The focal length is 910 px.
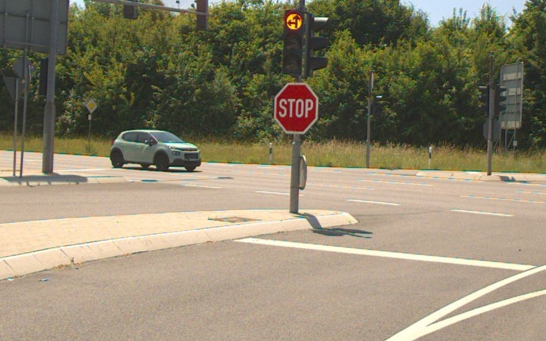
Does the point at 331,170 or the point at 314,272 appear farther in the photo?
the point at 331,170

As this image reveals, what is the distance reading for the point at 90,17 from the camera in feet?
225

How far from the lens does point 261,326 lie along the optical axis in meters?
7.42

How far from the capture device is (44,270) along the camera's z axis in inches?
397

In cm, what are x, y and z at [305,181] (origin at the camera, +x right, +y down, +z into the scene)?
(110, 35, 3049)

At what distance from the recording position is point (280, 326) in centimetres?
742

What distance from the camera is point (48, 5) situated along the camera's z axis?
2866cm

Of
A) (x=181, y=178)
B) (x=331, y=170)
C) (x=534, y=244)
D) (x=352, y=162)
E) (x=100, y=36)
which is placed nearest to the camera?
(x=534, y=244)

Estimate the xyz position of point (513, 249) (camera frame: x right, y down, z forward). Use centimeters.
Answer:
(351, 111, 1314)

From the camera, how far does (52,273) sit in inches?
392

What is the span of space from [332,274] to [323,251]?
7.19 ft

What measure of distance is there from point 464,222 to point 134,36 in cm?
5075

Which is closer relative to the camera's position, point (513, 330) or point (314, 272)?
point (513, 330)

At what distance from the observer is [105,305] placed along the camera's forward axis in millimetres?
8285

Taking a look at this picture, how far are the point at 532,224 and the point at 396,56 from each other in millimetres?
44069

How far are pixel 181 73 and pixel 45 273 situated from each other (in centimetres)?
5318

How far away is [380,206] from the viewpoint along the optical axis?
2089cm

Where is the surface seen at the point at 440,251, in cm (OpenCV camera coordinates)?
(234, 109, 1263)

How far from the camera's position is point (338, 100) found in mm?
59560

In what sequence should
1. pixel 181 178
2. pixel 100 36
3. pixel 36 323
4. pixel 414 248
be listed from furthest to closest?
pixel 100 36, pixel 181 178, pixel 414 248, pixel 36 323

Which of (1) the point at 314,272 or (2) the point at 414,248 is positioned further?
(2) the point at 414,248

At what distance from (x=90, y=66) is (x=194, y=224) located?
52.6m

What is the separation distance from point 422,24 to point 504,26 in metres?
6.04
